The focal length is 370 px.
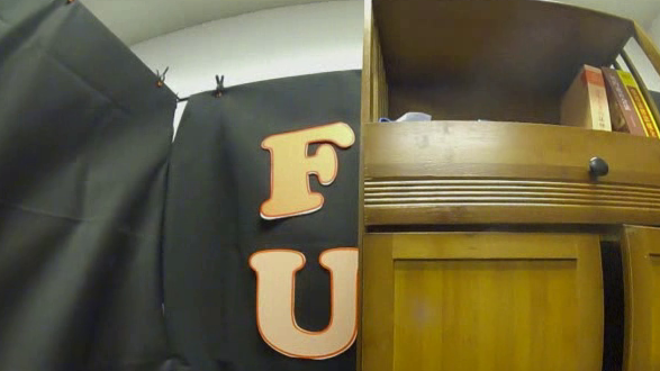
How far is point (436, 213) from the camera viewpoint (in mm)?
375

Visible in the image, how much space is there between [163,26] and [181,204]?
6.428 ft

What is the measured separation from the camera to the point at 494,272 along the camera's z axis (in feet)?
1.111

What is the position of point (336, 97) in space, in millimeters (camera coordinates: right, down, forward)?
(17, -321, 1115)

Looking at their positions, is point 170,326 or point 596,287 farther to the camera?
point 170,326

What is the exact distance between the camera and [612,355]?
27.1cm

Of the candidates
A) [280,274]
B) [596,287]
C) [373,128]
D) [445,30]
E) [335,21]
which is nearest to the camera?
[596,287]

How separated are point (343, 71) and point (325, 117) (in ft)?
0.765

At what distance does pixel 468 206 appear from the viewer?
1.218 ft

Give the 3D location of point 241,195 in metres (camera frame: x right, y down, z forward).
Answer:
(-0.259, 0.024, 1.034)

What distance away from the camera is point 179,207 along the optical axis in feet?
3.269

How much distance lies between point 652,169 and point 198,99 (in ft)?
4.300

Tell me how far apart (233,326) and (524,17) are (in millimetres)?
1146

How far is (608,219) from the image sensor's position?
0.326 m

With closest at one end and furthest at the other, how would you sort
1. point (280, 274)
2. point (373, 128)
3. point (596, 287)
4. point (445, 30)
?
point (596, 287) < point (373, 128) < point (445, 30) < point (280, 274)

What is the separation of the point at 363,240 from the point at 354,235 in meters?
0.512

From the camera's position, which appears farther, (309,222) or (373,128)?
(309,222)

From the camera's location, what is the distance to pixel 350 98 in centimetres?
109.9

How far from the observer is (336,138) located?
1.028 m

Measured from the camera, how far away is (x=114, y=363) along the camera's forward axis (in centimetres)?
58.8

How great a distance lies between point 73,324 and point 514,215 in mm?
763

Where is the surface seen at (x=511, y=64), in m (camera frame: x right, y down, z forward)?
(0.442, -0.382, 0.803)

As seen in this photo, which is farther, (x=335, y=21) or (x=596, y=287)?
(x=335, y=21)
